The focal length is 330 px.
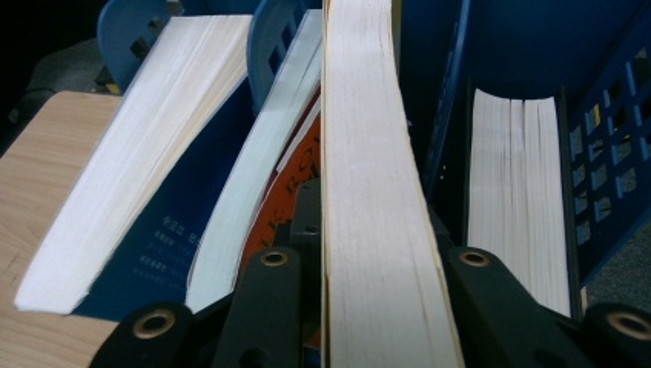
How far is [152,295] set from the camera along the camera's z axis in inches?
6.14

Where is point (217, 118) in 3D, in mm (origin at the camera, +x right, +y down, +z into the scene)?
(-51, -31, 160)

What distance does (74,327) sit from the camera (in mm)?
373

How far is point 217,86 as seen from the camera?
0.164 metres

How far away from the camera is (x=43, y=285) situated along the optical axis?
0.413ft

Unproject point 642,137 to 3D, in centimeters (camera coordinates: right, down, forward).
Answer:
(13.4, -2.0, 14.0)

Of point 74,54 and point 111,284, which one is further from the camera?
point 74,54

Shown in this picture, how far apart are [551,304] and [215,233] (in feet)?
0.436

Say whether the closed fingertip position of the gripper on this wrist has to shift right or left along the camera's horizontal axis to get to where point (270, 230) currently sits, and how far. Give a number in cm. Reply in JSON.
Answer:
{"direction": "left", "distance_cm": 3.1}

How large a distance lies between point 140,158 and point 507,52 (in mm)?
204

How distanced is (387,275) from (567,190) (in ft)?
0.408

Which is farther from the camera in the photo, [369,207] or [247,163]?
[247,163]

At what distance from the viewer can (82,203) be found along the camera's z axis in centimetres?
14.2

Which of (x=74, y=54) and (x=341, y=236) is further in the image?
(x=74, y=54)

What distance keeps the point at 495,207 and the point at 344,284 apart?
112 millimetres

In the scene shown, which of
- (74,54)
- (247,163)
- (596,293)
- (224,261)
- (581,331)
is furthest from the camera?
(74,54)

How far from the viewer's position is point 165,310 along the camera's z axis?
0.062m

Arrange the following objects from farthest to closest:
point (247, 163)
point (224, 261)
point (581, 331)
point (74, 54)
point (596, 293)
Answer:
point (74, 54)
point (596, 293)
point (247, 163)
point (224, 261)
point (581, 331)

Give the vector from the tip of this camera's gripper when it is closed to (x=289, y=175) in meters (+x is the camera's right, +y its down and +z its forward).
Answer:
(-0.024, -0.010, 0.035)

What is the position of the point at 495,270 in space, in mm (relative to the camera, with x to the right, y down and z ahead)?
(35, 18, 69)

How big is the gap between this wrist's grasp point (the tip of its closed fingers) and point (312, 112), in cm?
6.0

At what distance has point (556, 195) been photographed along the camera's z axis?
0.485 feet

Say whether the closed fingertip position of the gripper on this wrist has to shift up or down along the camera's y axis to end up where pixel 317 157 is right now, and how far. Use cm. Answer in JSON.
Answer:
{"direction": "up", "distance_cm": 1.9}

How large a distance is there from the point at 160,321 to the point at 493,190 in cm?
14.5

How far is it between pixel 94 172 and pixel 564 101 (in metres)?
0.228

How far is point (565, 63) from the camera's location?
0.188 metres

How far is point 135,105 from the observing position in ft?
0.546
